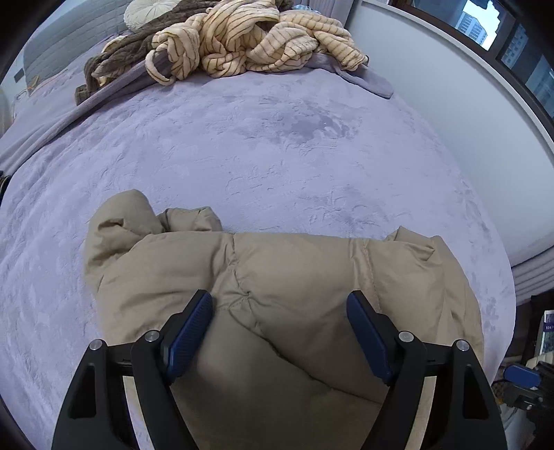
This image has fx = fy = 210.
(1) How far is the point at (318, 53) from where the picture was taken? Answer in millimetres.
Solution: Approximately 413 millimetres
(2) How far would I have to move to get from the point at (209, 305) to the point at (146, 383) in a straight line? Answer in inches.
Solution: Approximately 2.5 inches
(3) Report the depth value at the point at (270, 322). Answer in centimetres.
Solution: Approximately 11.6 centimetres
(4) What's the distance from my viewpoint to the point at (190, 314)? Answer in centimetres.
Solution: Approximately 9.0 centimetres
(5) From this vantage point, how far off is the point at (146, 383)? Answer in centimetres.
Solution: Approximately 4.6 centimetres
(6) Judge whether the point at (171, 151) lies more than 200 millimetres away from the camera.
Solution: Yes
